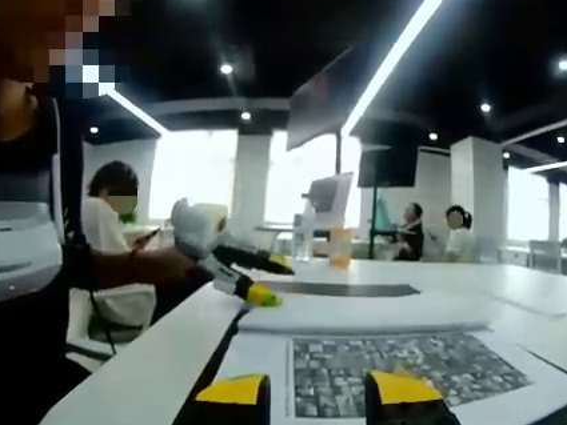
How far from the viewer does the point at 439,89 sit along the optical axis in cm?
317.1

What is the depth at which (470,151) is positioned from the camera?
12.763 ft

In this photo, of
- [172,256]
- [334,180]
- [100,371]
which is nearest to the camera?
[100,371]

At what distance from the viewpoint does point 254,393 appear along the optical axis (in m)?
0.093

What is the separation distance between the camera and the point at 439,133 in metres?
4.306

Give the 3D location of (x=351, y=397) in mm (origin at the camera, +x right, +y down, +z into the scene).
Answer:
(42, 122, 153)

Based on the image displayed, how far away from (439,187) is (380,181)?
3.187 metres

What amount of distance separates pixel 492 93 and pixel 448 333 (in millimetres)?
4068

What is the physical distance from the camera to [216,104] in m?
4.271

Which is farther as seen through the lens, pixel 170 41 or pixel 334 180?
pixel 170 41

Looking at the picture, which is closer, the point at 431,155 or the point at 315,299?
the point at 315,299

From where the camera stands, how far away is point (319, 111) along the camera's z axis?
4.154 feet

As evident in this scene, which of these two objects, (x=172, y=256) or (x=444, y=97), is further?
(x=444, y=97)

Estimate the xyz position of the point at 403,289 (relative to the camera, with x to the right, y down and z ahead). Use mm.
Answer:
(238, 152, 514)

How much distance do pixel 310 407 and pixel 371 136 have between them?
16.680 feet

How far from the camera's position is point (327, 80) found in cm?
122.0

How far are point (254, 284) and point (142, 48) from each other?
11.913ft

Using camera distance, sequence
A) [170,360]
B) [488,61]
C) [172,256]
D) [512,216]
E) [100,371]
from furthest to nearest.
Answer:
1. [512,216]
2. [488,61]
3. [172,256]
4. [170,360]
5. [100,371]

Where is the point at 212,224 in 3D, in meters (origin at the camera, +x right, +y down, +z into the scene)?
(-0.100, 0.016, 0.394)

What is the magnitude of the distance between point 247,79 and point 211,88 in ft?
2.005

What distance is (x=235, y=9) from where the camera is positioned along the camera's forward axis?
2.281m

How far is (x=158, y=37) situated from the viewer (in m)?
2.605

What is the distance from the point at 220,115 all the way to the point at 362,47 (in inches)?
106.29
